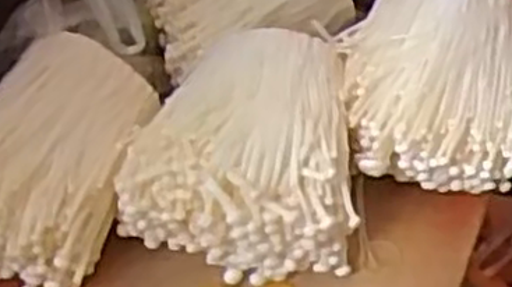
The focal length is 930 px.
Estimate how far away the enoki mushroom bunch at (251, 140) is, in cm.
50.4
